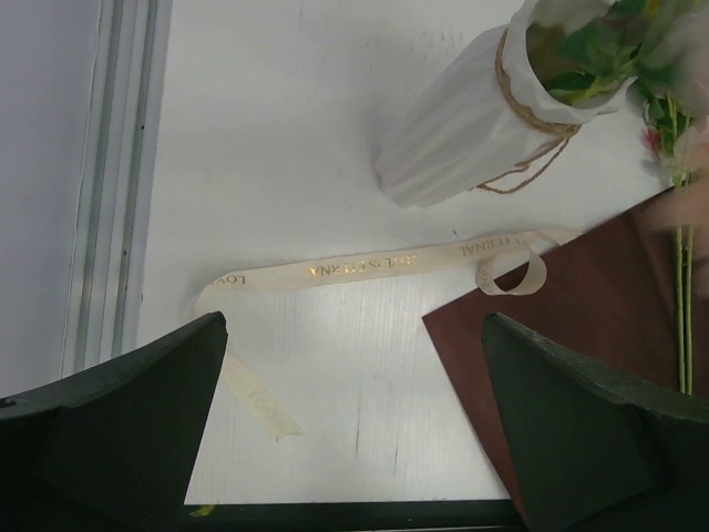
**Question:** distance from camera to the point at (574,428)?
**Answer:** 8.7 centimetres

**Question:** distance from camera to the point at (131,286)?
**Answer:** 39.1 centimetres

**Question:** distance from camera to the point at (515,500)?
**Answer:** 45.0 centimetres

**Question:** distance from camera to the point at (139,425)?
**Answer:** 9.1 centimetres

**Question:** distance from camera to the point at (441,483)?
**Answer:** 43.7 centimetres

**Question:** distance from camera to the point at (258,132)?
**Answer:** 40.6 centimetres

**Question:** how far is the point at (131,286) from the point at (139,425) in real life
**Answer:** 34.0 centimetres

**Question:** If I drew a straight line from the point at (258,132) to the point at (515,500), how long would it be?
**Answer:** 45.2 centimetres

